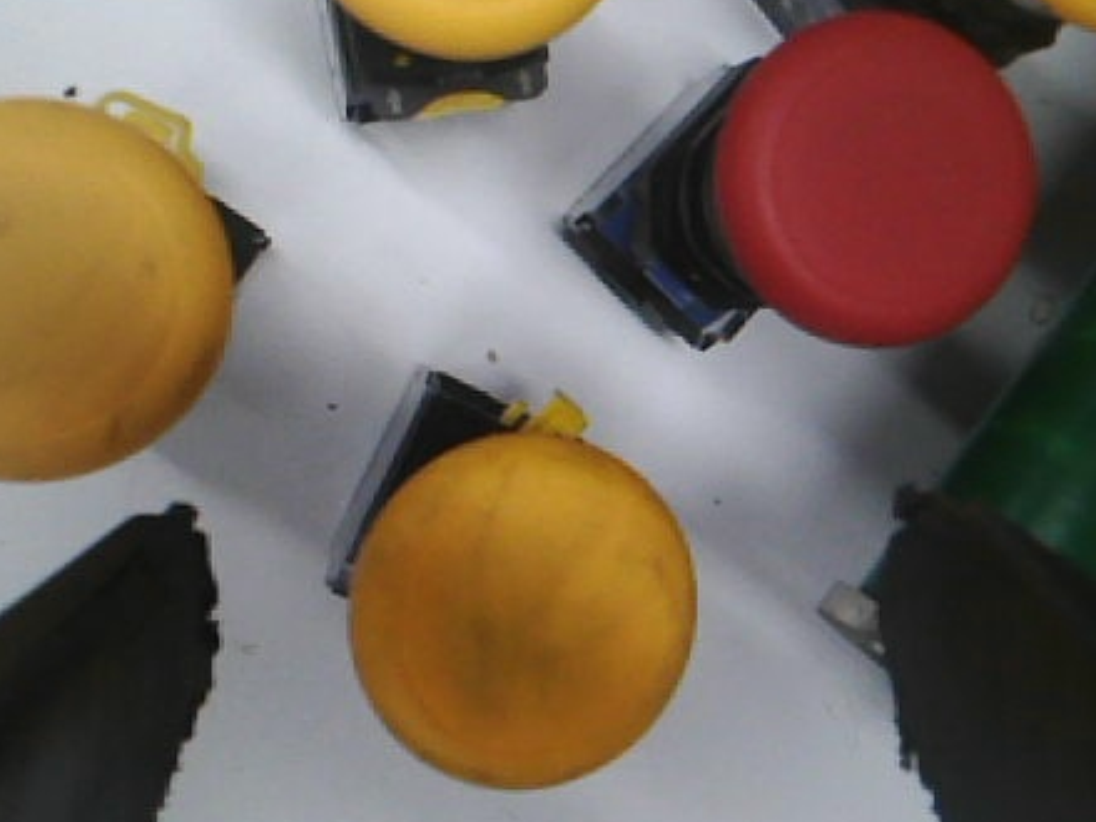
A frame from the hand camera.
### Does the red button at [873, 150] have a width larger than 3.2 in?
no

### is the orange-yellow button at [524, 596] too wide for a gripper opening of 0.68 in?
yes

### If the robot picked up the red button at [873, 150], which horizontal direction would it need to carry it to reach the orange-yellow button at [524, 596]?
left

